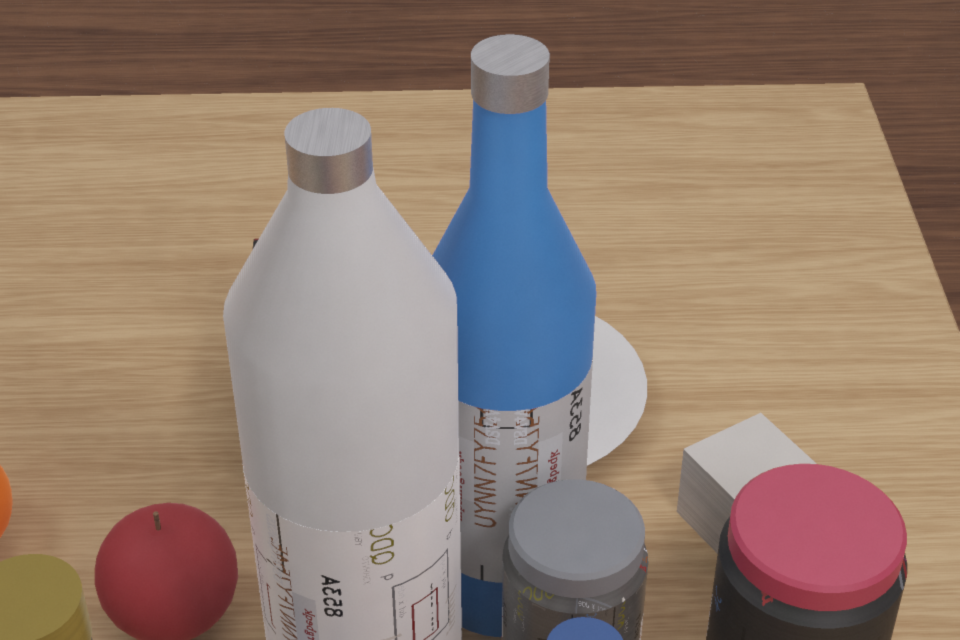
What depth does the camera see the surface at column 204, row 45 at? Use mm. 2499 mm.
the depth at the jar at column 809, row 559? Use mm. 663 mm.
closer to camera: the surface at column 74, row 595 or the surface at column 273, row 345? The surface at column 74, row 595.
